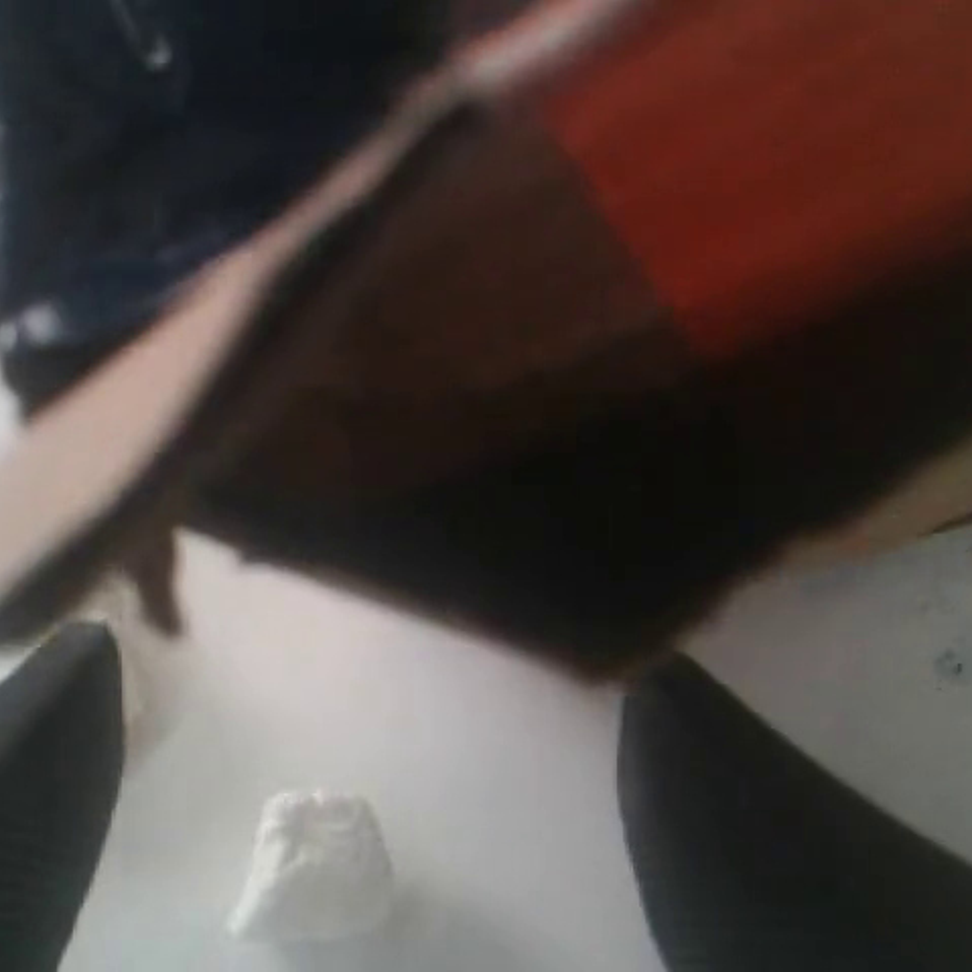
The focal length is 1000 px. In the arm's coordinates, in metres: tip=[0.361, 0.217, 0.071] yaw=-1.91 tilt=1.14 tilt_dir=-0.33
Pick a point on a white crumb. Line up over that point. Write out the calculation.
White crumb: at (311, 869)
Going straight down, the gripper lands at: (369, 849)
Offset right in the image ≈ -0.009 m
Offset up in the image ≈ -0.003 m
Image right, in the arm's axes = (cos(yaw), sin(yaw)) = (cos(-1.91), sin(-1.91)) = (-0.333, -0.943)
Image up, in the arm's axes = (-sin(yaw), cos(yaw)) = (0.943, -0.333)
Move = offset right × image right + offset up × image up = -0.009 × (-0.333, -0.943) + (-0.003) × (0.943, -0.333) = (0.000, 0.009) m
New position = tip + move = (0.361, 0.217) + (0.000, 0.009) = (0.361, 0.226) m
Length of the move = √(0.000² + 0.009²) = 0.009 m
Already lined up (within 0.02 m)? 0.009 < 0.02, so yes
